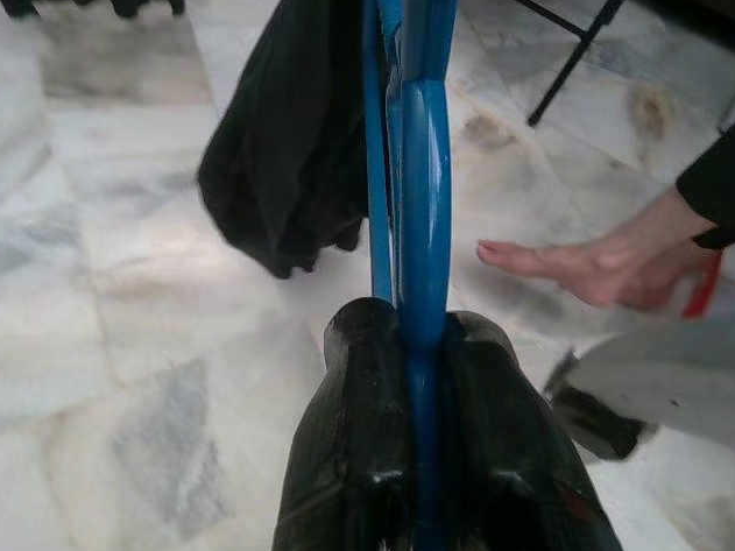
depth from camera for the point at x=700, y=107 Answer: 1.111 m or so.
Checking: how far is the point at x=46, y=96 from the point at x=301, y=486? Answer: approx 1.074 m
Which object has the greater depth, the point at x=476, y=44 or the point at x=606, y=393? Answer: The point at x=476, y=44 is deeper.
